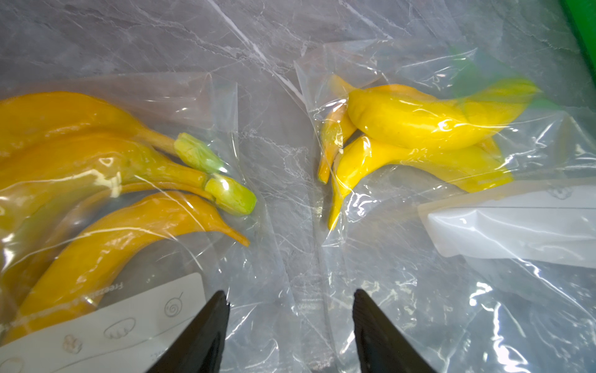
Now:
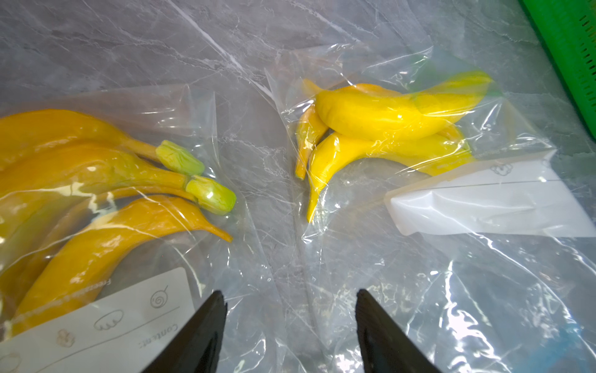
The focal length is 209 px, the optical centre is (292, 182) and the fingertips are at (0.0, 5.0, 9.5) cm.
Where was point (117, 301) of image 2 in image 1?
[129, 307]
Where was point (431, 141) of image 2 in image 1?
[468, 153]
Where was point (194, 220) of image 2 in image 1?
[211, 221]
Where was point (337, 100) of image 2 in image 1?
[372, 101]
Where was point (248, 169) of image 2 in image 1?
[267, 169]
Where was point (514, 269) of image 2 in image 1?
[563, 303]
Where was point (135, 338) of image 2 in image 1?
[148, 349]
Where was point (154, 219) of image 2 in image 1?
[169, 217]
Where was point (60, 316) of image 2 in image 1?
[67, 321]
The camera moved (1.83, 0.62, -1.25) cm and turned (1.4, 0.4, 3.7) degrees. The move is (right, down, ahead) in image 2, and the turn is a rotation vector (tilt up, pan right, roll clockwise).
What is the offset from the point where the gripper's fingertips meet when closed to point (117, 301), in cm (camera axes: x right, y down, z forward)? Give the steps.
Match in image 1: (129, 307)
Lens distortion: small
With the camera's turn undone = (129, 307) rotated by (-1.4, -0.4, -3.7) degrees = (133, 325)
Shift in y = 325 - 301 = 24 px
Pixels from centre = 325 - 182 = 143 px
Depth = (focal length × move down - pixels from centre × move ahead) / shift = (209 × 0.62 - 143 × (-1.25)) / 24 = (129.58 - (-178.75)) / 24 = 308.33 / 24 = 12.8 cm
Right of the camera ≈ -10.7 cm
Down from the camera ≈ 6.8 cm
Offset = (right, down, depth) - fingertips = (-10.7, 6.8, 12.8) - (0.0, 5.0, 9.5) = (-10.7, 1.8, 3.3) cm
Is that point where the fingertips would close? no
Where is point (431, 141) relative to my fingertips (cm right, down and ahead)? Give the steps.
Match in image 1: (468, 153)
Lens distortion: small
With the camera's turn undone = (468, 153) rotated by (-1.4, -0.4, -3.7) degrees = (463, 147)
Shift in x = 463 - 431 = 32 px
Pixels from centre = 463 - 292 = 171 px
Depth = (focal length × move right - pixels from centre × move ahead) / shift = (209 × 1.83 - 171 × (-1.25)) / 32 = (382.47 - (-213.75)) / 32 = 596.22 / 32 = 18.6 cm
Right of the camera ≈ 12.4 cm
Down from the camera ≈ -3.4 cm
Offset = (right, down, depth) - fingertips = (12.4, -3.4, 18.6) - (0.0, 5.0, 9.5) = (12.4, -8.4, 9.1) cm
Is that point where the fingertips would close? no
